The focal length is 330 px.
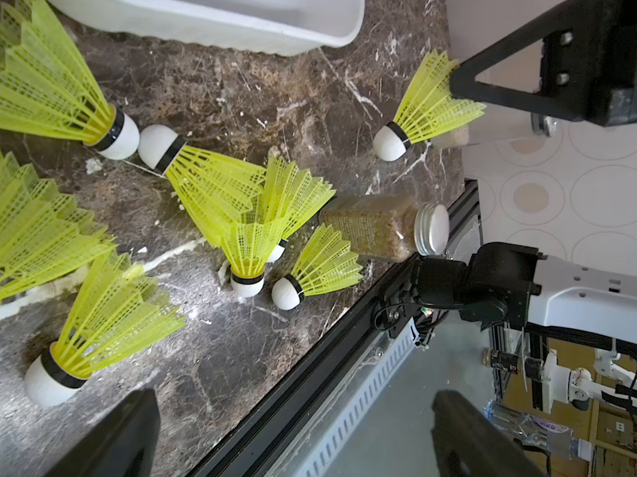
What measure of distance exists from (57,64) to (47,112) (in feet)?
0.067

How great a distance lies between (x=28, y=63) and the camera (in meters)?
0.120

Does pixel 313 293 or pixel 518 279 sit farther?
pixel 518 279

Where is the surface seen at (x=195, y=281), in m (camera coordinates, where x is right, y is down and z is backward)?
(-0.093, 0.030, -0.244)

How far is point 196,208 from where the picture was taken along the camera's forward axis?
207 millimetres

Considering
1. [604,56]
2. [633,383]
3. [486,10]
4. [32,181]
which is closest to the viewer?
[32,181]

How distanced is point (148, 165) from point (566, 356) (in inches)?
62.48

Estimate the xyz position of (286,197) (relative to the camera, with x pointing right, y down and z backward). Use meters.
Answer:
(-0.025, -0.030, -0.247)

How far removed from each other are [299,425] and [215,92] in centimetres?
30.2

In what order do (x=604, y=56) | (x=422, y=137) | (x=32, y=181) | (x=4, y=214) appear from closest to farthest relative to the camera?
(x=4, y=214)
(x=32, y=181)
(x=604, y=56)
(x=422, y=137)

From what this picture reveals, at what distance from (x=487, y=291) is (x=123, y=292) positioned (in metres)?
0.397

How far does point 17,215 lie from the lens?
0.125 m

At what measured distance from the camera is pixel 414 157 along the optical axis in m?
0.503

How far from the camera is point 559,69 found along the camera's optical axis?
208mm

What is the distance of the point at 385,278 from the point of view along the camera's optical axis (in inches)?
17.94

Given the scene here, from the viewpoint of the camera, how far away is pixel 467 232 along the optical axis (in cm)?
67.5

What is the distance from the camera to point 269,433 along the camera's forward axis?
308mm

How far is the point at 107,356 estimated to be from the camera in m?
0.168

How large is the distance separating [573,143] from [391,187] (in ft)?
1.256

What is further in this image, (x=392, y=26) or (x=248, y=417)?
(x=392, y=26)

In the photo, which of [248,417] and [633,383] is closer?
[248,417]

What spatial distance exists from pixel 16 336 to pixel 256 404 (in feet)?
0.635

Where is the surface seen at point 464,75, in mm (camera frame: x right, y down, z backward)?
(100, -106, -230)
